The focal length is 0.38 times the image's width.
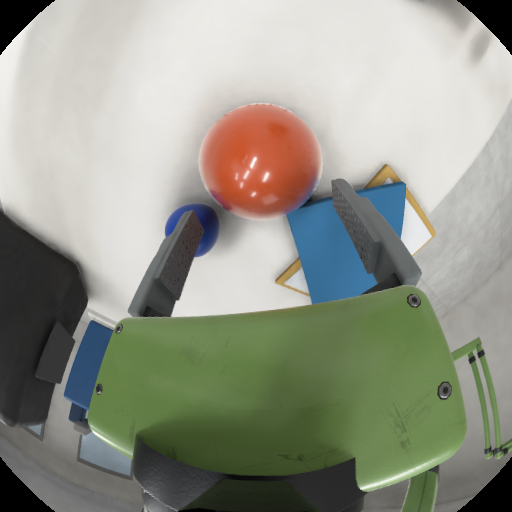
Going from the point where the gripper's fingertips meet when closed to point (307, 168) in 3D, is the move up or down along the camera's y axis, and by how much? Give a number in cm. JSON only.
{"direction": "up", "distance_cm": 1.9}

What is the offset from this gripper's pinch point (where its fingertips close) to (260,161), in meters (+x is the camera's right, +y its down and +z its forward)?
(-0.002, -0.015, -0.042)

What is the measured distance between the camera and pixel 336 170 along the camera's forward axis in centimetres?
17.6

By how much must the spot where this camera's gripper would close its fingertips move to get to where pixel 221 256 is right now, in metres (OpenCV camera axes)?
(-0.052, 0.038, 0.123)

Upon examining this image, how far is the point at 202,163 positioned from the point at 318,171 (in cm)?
8.4

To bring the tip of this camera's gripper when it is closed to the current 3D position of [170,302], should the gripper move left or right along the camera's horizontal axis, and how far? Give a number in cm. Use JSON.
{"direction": "left", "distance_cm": 5.5}

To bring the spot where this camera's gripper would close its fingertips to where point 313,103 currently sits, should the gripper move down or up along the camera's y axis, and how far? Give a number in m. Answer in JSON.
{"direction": "up", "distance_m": 0.099}

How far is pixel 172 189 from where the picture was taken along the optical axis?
0.646ft

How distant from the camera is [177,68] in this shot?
108 mm

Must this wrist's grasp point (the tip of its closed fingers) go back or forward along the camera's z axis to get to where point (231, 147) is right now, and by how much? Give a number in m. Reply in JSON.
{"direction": "back", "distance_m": 0.039}

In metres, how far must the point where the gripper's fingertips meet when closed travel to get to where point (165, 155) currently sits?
0.122

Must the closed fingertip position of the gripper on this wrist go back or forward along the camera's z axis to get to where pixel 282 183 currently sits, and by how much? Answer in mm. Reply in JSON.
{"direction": "back", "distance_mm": 34}

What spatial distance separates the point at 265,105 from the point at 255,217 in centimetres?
8.1

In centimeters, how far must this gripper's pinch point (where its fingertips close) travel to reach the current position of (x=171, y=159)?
11.6

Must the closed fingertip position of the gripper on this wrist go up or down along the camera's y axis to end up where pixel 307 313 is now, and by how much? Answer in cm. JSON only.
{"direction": "down", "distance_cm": 5.1}

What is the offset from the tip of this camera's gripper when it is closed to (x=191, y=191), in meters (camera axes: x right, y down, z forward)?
(-0.076, -0.034, 0.058)

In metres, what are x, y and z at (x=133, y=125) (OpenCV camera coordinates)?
(-0.126, -0.134, 0.142)

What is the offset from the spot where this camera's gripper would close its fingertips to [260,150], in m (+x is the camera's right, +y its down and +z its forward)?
(-0.002, -0.022, -0.043)

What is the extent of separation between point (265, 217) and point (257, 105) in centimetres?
8.1

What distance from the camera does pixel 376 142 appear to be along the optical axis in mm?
149
